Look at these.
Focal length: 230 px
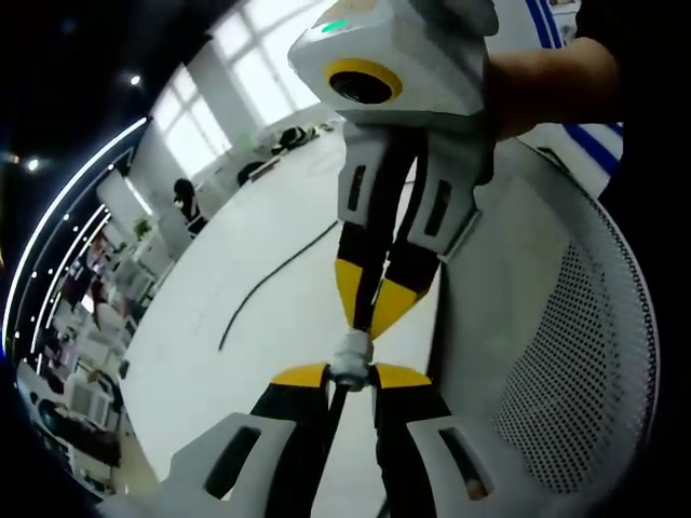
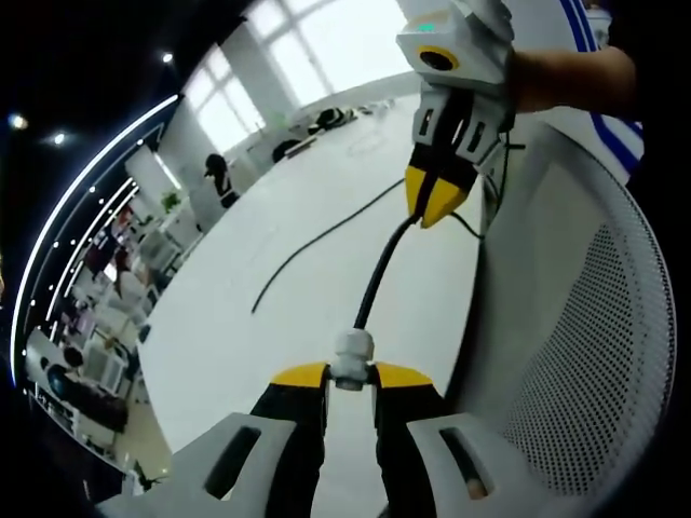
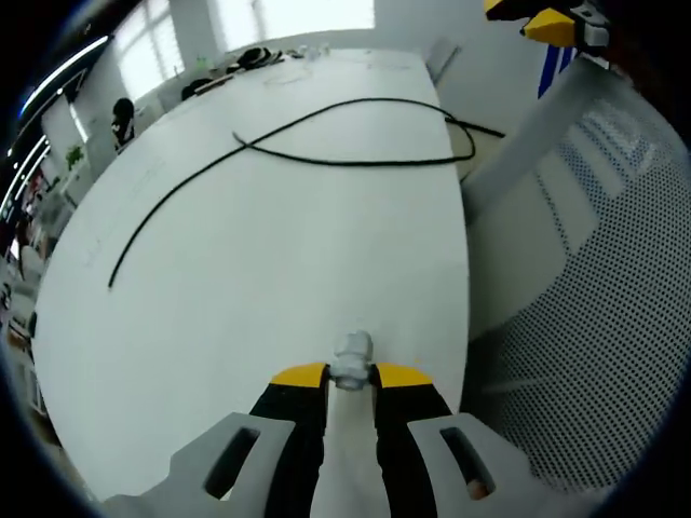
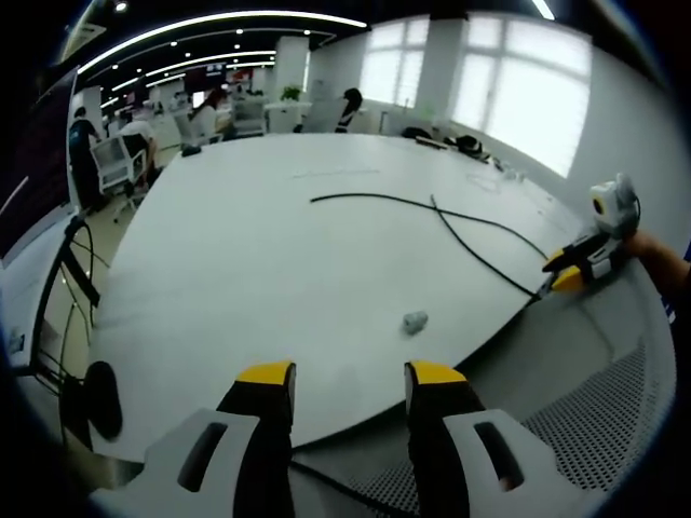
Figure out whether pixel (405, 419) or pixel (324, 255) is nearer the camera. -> pixel (405, 419)
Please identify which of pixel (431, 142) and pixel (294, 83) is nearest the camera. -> pixel (431, 142)
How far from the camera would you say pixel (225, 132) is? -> 1934 mm
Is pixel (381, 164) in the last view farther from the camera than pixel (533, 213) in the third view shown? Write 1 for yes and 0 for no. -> 1
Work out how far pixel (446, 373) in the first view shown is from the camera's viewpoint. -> 243 mm
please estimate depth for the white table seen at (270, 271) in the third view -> 184 mm
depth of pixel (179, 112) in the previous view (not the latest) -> 581 mm
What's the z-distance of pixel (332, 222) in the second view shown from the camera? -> 570 mm
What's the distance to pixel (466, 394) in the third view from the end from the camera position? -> 216 mm
